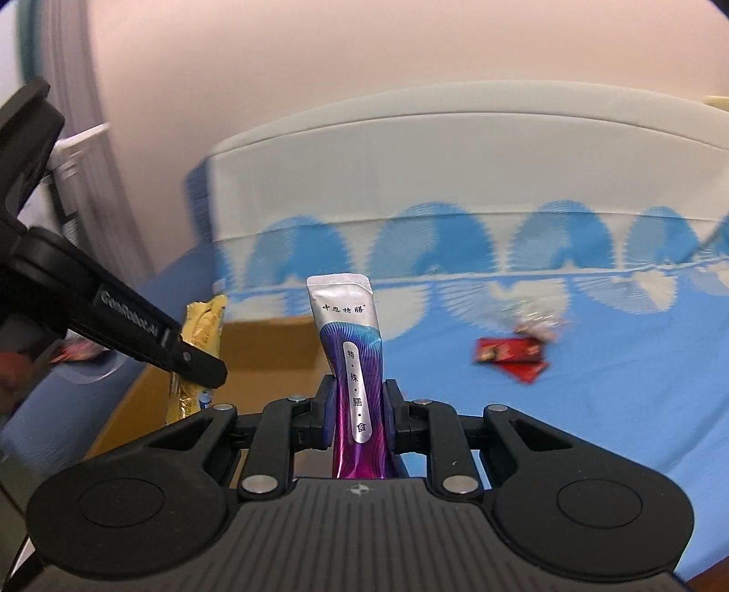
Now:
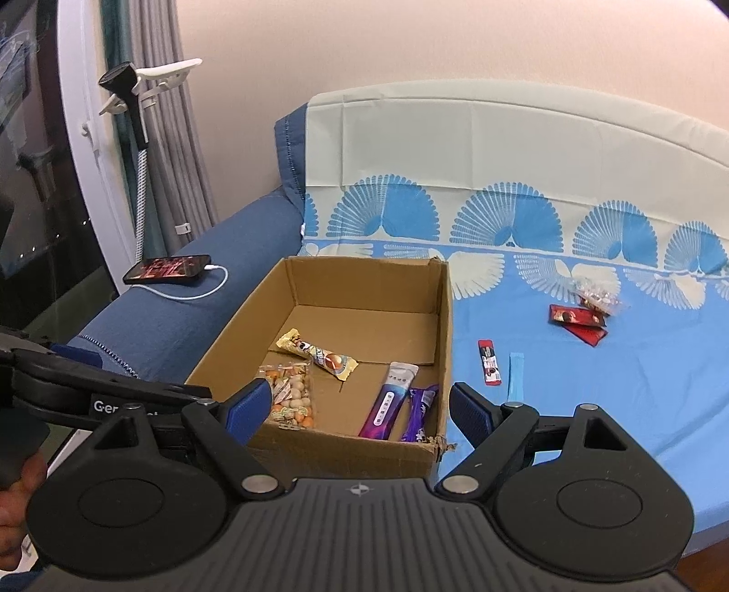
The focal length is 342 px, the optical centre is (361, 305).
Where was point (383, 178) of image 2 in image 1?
[291, 221]
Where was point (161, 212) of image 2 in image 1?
hidden
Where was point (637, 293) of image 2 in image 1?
[590, 306]
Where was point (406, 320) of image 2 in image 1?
[306, 381]
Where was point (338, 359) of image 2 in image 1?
hidden
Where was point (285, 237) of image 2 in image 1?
[199, 297]
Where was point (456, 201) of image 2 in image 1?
[367, 234]
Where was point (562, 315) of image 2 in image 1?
[492, 351]
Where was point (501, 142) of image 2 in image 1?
[411, 159]
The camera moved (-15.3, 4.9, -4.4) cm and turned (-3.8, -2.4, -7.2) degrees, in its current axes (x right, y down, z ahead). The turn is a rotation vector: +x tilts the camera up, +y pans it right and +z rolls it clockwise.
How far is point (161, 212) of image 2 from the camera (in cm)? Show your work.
In image 1: hidden, so can't triangulate
Depth ≈ 88.3 cm
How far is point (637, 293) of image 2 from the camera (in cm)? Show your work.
In image 1: (590, 306)
Lens distortion: too large to triangulate
Depth ≈ 58.1 cm
